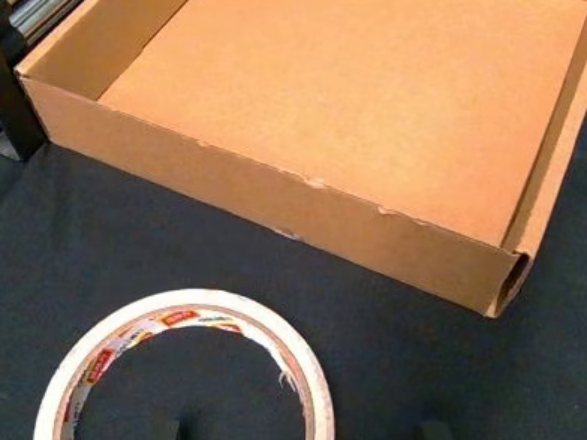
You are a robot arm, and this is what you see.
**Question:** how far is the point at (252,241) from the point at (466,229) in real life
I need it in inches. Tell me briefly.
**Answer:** Around 3.2 inches, point to point.

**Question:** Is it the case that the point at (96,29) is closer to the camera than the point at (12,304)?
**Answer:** No.

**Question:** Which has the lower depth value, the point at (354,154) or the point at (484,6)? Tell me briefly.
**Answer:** The point at (354,154) is closest.

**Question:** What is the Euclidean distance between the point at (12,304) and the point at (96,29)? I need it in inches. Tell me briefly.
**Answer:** approx 4.9 inches

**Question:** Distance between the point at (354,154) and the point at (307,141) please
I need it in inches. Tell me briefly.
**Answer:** Roughly 0.8 inches.

